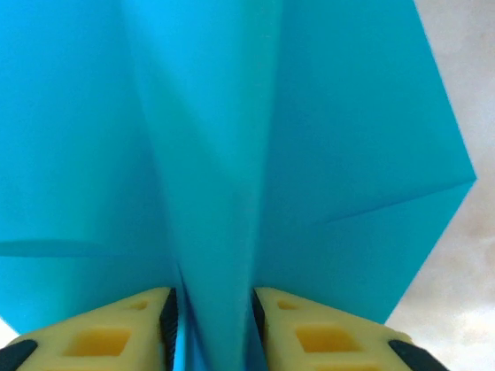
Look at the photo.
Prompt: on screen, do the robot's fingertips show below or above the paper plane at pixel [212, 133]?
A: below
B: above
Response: A

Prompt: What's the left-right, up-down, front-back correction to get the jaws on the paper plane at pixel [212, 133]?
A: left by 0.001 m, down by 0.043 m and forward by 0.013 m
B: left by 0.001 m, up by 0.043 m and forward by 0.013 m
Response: B

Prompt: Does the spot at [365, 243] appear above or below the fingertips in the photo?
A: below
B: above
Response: B

